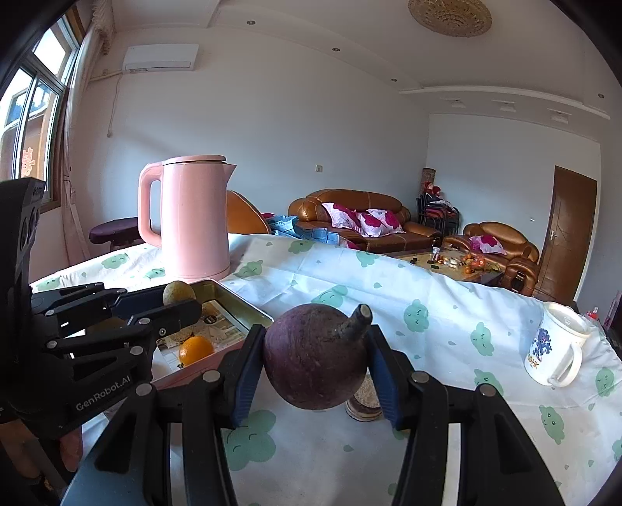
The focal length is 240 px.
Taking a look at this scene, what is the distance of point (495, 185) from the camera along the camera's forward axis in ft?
9.82

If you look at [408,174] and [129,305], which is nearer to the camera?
[129,305]

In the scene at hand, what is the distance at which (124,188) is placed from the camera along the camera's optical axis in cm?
168.9

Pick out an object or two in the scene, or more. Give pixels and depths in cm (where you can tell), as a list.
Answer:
- tablecloth [447, 311]: 34.3 cm
- window [33, 105]

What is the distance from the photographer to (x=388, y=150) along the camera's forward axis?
3.42m

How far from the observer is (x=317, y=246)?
475 mm

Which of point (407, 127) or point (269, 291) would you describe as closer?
point (269, 291)

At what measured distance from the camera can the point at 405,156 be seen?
366.9 centimetres

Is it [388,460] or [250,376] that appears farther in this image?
[388,460]

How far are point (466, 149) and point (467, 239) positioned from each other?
6.226 ft

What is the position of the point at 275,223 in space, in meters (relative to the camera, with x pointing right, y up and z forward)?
(-0.251, 0.288, 1.521)

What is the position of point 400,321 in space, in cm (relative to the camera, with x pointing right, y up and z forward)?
(13.3, -8.2, 34.6)

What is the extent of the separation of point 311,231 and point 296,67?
2271mm

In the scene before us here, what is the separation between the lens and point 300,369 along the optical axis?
3.46 inches

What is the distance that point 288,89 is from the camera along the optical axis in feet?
7.41

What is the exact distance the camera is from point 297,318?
102mm

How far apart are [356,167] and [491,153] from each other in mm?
2524

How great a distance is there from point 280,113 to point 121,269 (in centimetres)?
265.3
